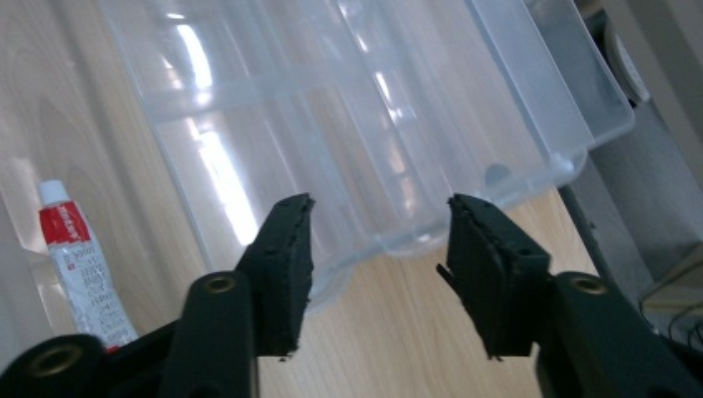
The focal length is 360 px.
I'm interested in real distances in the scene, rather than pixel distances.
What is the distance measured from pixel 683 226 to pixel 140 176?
2013 mm

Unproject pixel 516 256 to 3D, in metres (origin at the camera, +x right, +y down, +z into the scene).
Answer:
(0.032, 0.011, 0.070)

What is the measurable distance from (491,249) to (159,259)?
0.855 ft

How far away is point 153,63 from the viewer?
30.3 cm

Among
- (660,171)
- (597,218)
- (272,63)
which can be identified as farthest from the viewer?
(660,171)

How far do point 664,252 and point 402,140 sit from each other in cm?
163.2

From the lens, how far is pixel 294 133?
0.333 meters

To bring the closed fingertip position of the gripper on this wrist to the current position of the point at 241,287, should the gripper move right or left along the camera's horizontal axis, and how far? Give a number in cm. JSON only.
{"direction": "left", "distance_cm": 2.9}

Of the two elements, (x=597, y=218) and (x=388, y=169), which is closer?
(x=388, y=169)

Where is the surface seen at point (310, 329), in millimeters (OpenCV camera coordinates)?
(-33, 108, 298)

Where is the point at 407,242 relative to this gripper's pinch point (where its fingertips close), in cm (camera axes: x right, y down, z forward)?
(4.5, 3.6, 23.7)

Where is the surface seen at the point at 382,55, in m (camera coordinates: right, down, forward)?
(0.034, -0.154, 0.387)

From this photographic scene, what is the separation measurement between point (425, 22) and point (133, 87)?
0.314m

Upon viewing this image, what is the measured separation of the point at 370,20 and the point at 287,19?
0.304 ft

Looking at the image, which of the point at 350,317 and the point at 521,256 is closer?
the point at 521,256

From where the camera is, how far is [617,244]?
135.8cm

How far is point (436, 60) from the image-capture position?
409 mm

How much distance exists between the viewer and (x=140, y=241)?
10.50 inches

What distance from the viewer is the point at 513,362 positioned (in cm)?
36.1

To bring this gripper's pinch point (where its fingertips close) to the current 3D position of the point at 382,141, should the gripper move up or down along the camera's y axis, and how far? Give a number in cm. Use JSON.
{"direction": "up", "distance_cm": 6.3}

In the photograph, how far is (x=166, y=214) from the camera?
278 millimetres

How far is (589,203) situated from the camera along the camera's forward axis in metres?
1.361

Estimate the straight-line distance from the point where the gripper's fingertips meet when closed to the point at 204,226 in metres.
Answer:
0.215

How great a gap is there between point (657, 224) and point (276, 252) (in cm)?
188.7

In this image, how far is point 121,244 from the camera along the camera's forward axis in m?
0.262

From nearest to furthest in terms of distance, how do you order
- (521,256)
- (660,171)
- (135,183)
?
(521,256)
(135,183)
(660,171)

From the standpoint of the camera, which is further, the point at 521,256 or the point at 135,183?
the point at 135,183
